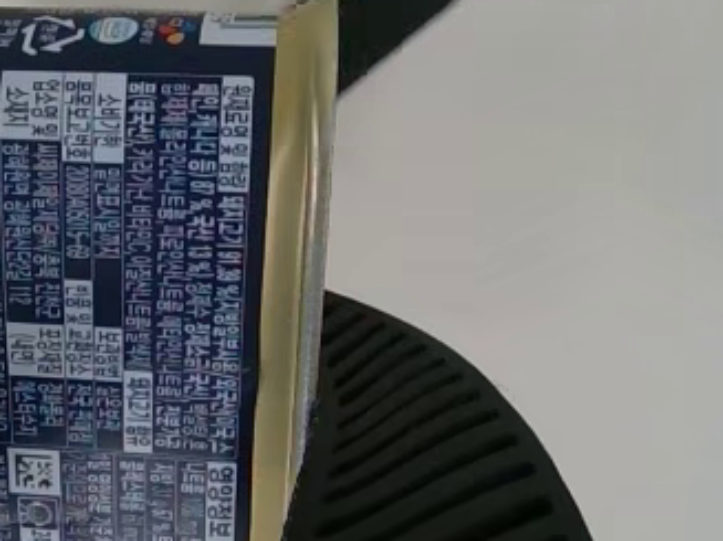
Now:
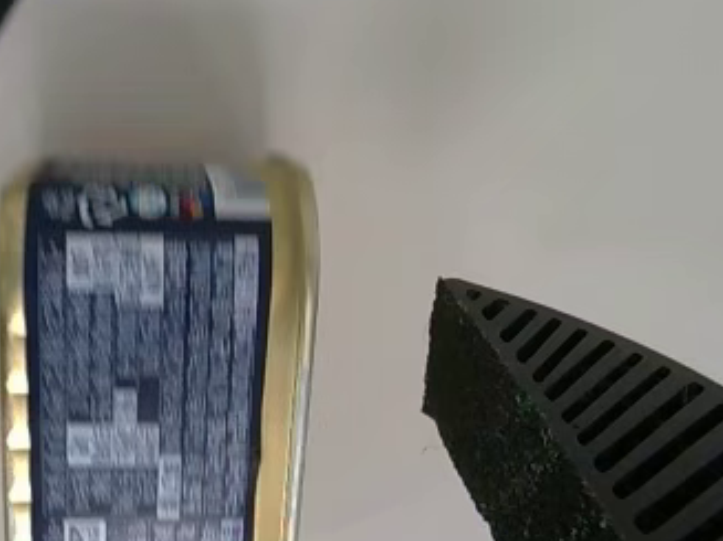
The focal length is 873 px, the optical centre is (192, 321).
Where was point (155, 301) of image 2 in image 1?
moved
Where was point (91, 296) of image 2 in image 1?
moved
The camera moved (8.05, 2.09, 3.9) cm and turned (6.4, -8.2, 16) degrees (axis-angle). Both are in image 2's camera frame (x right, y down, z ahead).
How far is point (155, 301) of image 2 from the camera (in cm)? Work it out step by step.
In image 1: it moved, so can't triangulate
Depth: about 13.4 cm
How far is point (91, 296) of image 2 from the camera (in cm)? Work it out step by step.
In image 1: it moved, so can't triangulate
Depth: about 13.3 cm
